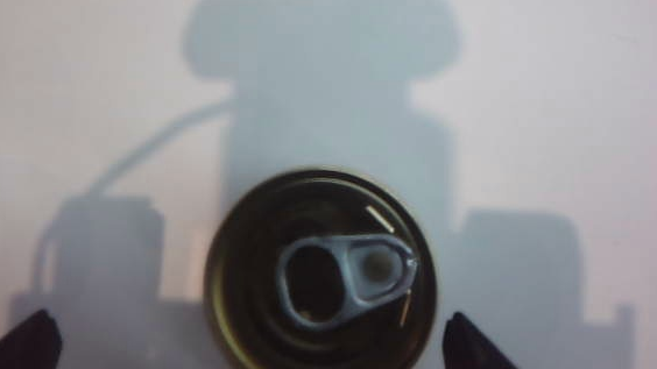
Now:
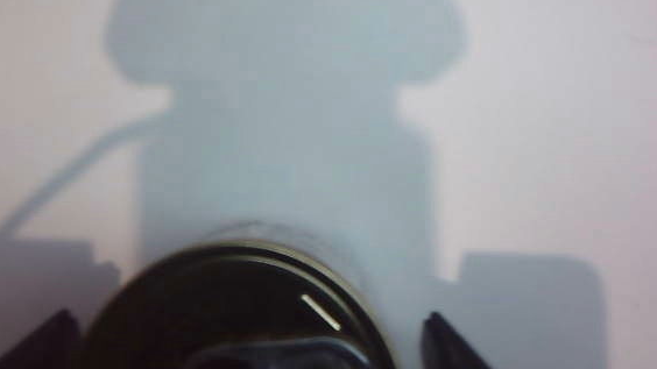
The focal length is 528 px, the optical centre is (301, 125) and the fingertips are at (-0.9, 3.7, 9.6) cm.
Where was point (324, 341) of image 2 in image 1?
[382, 237]
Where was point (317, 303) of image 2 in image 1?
[377, 212]
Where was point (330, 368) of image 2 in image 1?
[385, 257]
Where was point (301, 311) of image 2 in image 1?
[365, 218]
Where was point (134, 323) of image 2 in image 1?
[247, 225]
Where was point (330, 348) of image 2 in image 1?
[386, 242]
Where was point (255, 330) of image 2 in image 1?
[331, 231]
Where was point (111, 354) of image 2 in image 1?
[231, 245]
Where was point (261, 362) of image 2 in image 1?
[339, 249]
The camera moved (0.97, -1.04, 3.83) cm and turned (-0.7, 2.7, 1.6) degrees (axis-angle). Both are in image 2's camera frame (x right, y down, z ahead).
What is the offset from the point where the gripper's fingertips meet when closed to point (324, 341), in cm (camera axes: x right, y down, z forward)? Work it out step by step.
Same point in image 1: (382, 237)
Lens distortion: small
Corrected for the turn = (382, 237) rotated by (0.7, -2.7, -1.6) degrees = (360, 228)
Disparity in y = 228 - 341 = -113 px
Pixels from centre = 228 - 125 = 103 px
Depth = (focal length * move down - pixels from centre * move ahead) / disparity = (528 * (-1.04) - 103 * 3.83) / (-113) = (-549.12 - 394.49) / (-113) = -943.61 / (-113) = 8.4 cm
Right of the camera = (x - centre x) * depth / focal length = (324 - 301) * 8.4 / 528 = 0.4 cm
Down from the camera = (y - centre y) * depth / focal length = (341 - 125) * 8.4 / 528 = 3.4 cm
Offset = (right, down, depth) - fingertips = (0.4, 3.4, 8.4) - (-0.9, 3.7, 9.6) = (1.3, -0.3, -1.2) cm
Between the fingers? yes
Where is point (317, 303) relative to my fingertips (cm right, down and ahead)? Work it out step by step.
Same point in image 1: (377, 212)
Lens distortion: small
Corrected for the turn = (377, 212) rotated by (0.7, -2.7, -1.6) degrees = (354, 203)
Disparity in y = 203 - 303 = -100 px
Pixels from centre = 203 - 125 = 78 px
Depth = (focal length * move down - pixels from centre * move ahead) / disparity = (528 * (-1.04) - 78 * 3.83) / (-100) = (-549.12 - 298.74) / (-100) = -847.86 / (-100) = 8.5 cm
Right of the camera = (x - centre x) * depth / focal length = (317 - 301) * 8.5 / 528 = 0.3 cm
Down from the camera = (y - centre y) * depth / focal length = (303 - 125) * 8.5 / 528 = 2.9 cm
Offset = (right, down, depth) - fingertips = (0.3, 2.9, 8.5) - (-0.9, 3.7, 9.6) = (1.2, -0.8, -1.1) cm
Between the fingers? maybe
